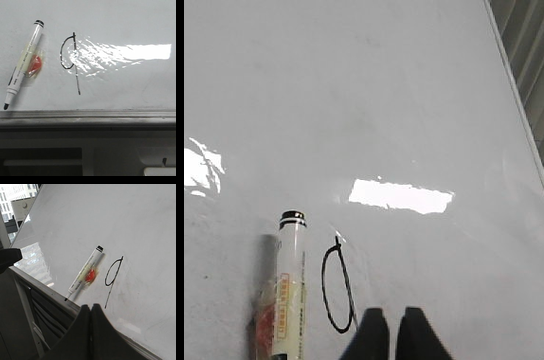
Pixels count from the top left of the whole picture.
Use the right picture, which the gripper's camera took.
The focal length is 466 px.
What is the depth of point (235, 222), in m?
0.25
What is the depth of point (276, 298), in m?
0.24
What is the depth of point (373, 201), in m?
0.35
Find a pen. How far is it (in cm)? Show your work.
Location: (286, 302)
Edge pixels: (274, 317), (303, 319)
Apparent size = √((303 − 274)² + (319 − 317)²) = 29 px
Physical size ≈ 1.5 cm
Depth = focal length × physical size ÷ apparent size = 466 × 1.5 ÷ 29 = 24.1 cm
